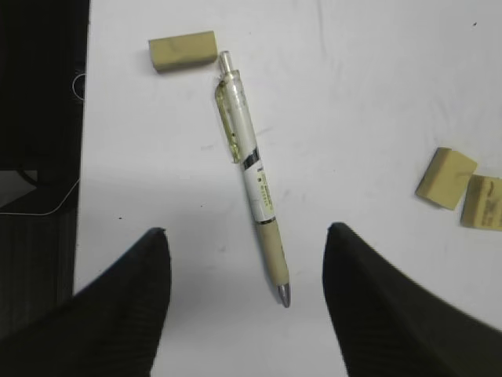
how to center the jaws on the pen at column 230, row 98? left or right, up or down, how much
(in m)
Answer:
0.008 meters left, 0.025 meters up
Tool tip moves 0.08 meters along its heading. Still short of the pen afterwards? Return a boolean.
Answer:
true
